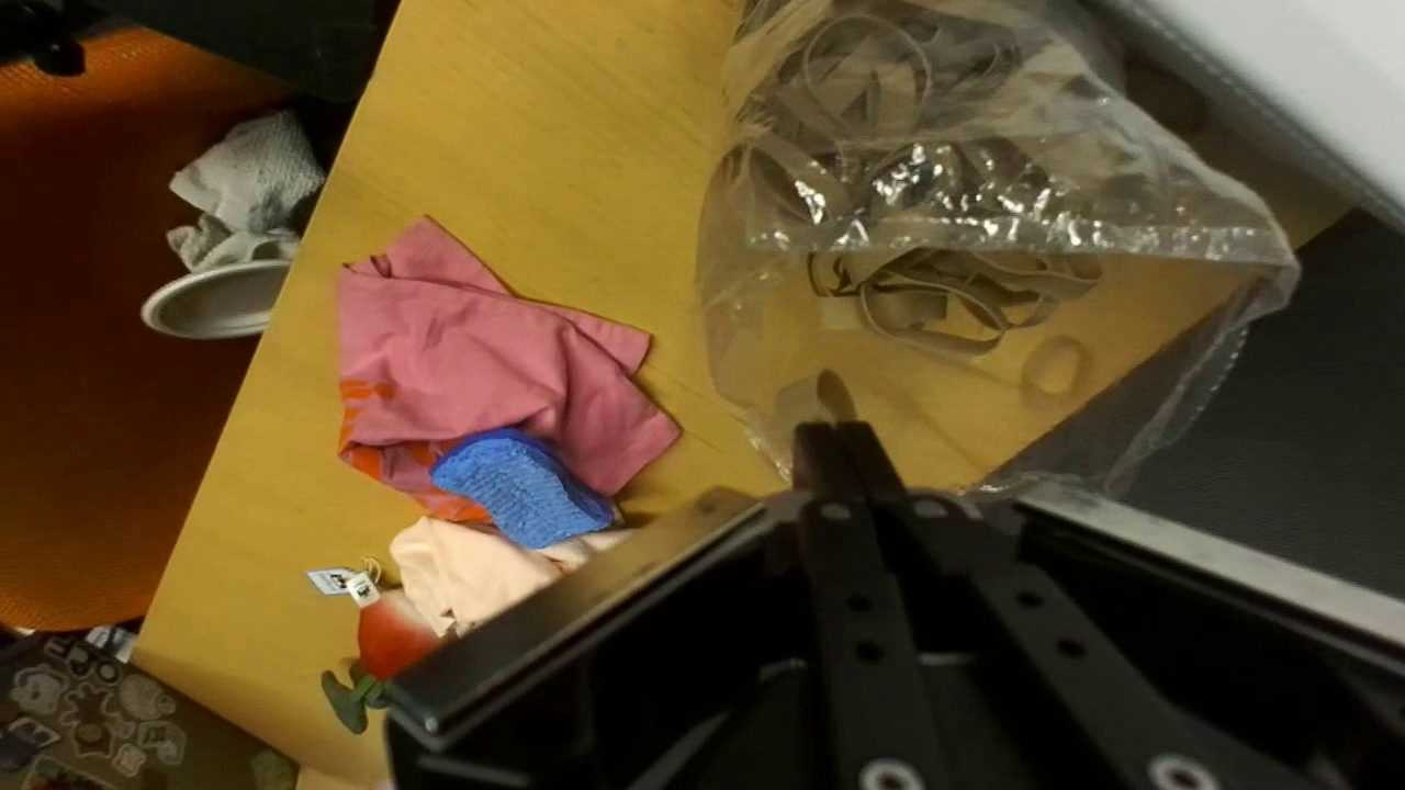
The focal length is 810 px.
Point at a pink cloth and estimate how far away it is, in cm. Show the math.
Pixel: (470, 360)
Opposite edges: (338, 318), (635, 474)
Size in the image = sqrt((635 - 338)**2 + (474 - 318)**2) = 335 px
Real size ~ 21.2 cm
Distance = focal length * real size / size in the image = 810 * 21.2 / 335 = 51.3 cm
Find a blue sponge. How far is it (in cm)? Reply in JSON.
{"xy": [499, 467], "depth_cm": 47.3}
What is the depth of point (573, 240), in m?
0.47
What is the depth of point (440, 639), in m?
0.65
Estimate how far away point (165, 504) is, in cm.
79.7
